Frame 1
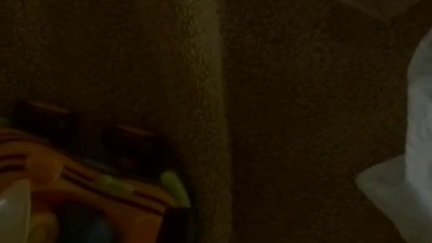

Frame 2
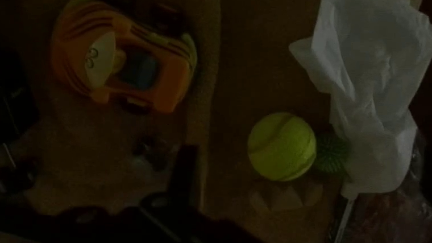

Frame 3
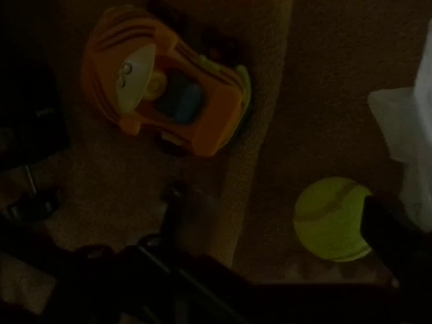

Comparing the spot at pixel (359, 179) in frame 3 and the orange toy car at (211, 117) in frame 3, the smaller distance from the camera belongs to the orange toy car at (211, 117) in frame 3.
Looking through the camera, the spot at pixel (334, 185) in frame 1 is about 268mm away.
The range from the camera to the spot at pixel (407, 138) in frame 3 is 209mm.
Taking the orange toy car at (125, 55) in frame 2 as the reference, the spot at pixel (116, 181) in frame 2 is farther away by 87mm.
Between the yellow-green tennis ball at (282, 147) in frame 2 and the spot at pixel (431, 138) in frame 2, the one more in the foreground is the yellow-green tennis ball at (282, 147) in frame 2.
